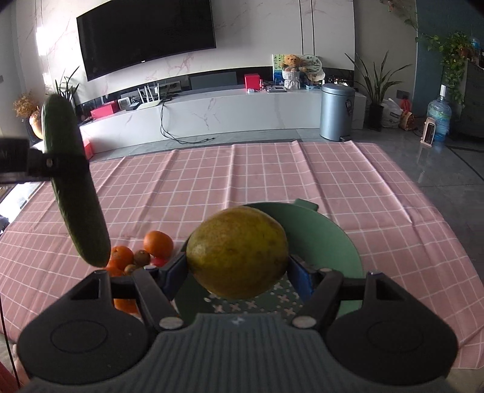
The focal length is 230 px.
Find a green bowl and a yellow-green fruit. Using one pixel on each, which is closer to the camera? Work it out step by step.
Green bowl: pixel (332, 239), depth ≈ 24.8 cm
Yellow-green fruit: pixel (237, 252), depth ≈ 10.5 cm
Depths: 10.5 < 24.8
Closer: yellow-green fruit
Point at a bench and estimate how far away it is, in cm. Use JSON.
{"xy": [348, 181], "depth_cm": 44.1}
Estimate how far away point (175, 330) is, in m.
0.05
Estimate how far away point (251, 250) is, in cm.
10.5
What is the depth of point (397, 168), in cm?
46.8
